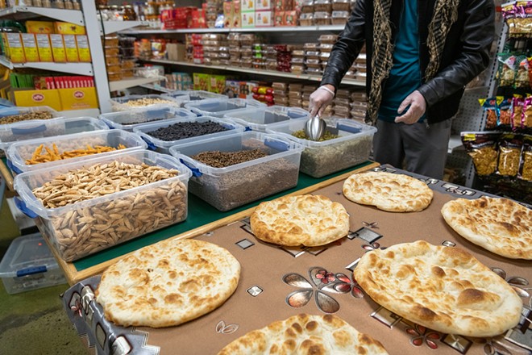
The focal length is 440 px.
What is the depth value of the bulk food bin at (105,208)? Measure in centimetres. A rough figure will do. Answer in a sentence.
Answer:
From the viewpoint of this photo, the bulk food bin at (105,208) is 89 centimetres away.
I'm wondering how far the hanging snack bag at (482,150) is from the naan bread at (440,289). Measure in centimetres. A rough figure will do. Answer in a sentence.
Answer:
The distance of the naan bread at (440,289) from the hanging snack bag at (482,150) is about 105 centimetres.
Roughly how long would you say the naan bread at (440,289) is? Measure in centimetres. A rough figure will do. Answer in a sentence.
Answer:
A ruler laid along the naan bread at (440,289) would read about 32 centimetres.
